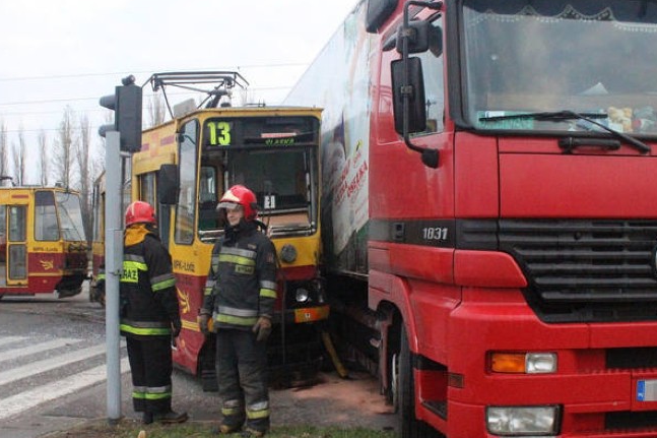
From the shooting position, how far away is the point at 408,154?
15.3 ft

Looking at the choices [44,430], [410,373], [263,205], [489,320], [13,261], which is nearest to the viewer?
[489,320]

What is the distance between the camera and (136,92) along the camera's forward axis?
6096 mm

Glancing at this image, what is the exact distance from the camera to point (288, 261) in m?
7.33

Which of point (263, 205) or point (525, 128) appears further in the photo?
point (263, 205)

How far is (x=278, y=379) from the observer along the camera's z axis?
7528mm

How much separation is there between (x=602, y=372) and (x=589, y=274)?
1.70 feet

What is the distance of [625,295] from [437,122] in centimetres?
135

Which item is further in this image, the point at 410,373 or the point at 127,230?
the point at 127,230

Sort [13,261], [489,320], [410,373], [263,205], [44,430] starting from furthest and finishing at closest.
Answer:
[13,261] → [263,205] → [44,430] → [410,373] → [489,320]

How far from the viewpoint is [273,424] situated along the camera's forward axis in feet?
19.8

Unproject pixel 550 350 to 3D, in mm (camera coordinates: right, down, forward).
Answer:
(1136, 670, 3896)

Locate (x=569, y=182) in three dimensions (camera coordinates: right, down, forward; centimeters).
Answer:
(122, -19, 390)

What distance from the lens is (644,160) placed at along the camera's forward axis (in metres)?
3.98

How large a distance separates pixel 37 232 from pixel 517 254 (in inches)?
619

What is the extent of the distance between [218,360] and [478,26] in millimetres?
3127

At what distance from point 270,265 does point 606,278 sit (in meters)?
2.56

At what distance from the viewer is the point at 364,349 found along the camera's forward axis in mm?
7325

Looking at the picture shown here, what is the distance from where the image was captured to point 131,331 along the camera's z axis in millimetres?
6037

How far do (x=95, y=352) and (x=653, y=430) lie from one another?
801 cm

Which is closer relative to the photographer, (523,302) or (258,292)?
(523,302)

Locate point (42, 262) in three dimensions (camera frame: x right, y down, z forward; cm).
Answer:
(-669, 102, 1736)

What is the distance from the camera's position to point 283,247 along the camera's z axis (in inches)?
289
